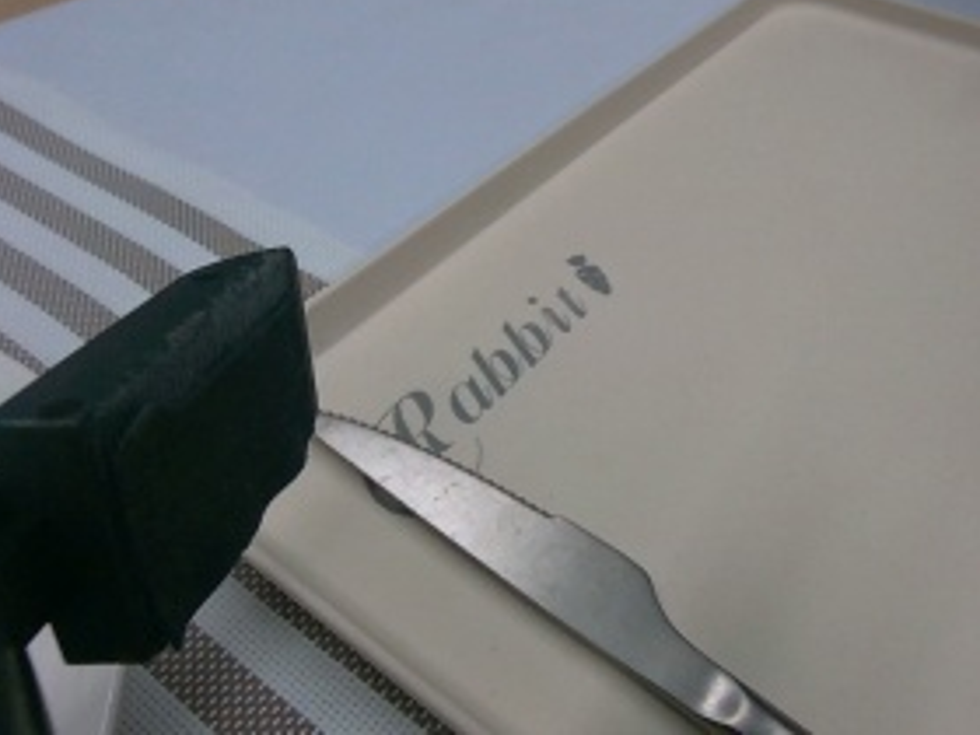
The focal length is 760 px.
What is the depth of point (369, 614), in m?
0.154
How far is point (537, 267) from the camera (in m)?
0.235
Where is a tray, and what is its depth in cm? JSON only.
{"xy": [841, 246], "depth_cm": 25.2}
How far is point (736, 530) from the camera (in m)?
0.174
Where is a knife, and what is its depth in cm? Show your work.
Location: (565, 568)
Opposite edges: (539, 606), (591, 536)
Size in the image = sqrt((591 - 539)^2 + (606 - 536)^2) = 87 px
Physical size: about 1.9 cm
Distance from the camera = focal length * physical size / size in the image = 760 * 1.9 / 87 = 16.6 cm
